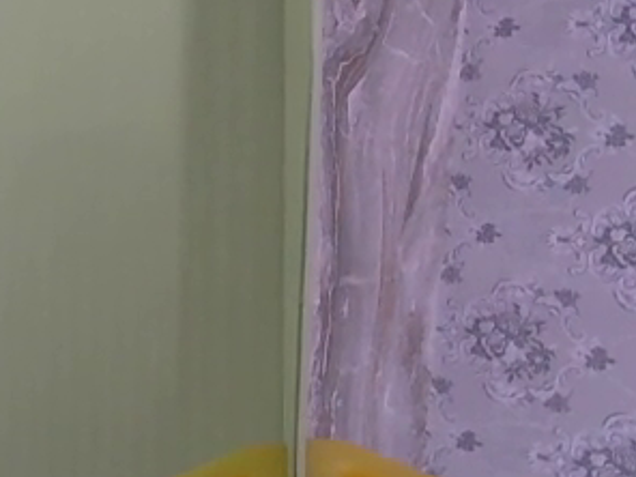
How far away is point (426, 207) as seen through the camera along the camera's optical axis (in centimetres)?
43.2

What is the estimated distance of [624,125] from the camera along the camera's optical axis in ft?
1.441

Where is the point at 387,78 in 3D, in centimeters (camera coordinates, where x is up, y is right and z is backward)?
(7.3, 3.1, -37.8)

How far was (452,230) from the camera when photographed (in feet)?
1.591

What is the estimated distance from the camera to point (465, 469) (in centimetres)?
48.2

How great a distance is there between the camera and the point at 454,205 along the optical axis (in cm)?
48.4

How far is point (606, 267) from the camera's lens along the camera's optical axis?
44.4 centimetres

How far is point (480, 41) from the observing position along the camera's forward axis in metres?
0.475

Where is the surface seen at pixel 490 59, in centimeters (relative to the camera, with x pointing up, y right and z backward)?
(10.2, 9.8, -47.2)

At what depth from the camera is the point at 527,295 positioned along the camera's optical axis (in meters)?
0.465

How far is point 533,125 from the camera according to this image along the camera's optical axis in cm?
46.1
